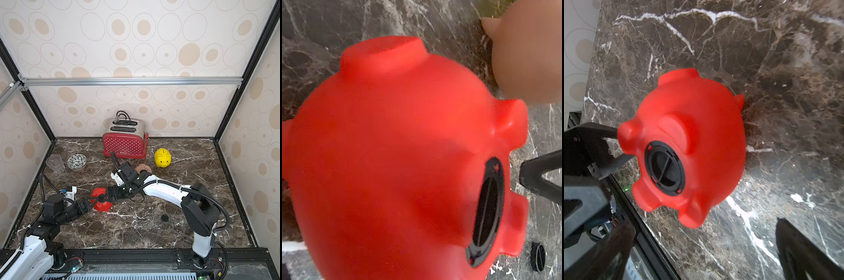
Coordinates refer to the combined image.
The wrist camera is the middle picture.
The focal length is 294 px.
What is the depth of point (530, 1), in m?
0.311
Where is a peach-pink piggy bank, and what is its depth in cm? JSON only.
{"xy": [535, 56], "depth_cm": 29.7}
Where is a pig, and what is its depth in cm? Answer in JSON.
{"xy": [389, 177], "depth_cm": 9.7}
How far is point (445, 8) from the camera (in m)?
0.296
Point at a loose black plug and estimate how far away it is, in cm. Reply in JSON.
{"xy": [535, 256], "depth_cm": 38.6}
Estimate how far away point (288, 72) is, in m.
0.163
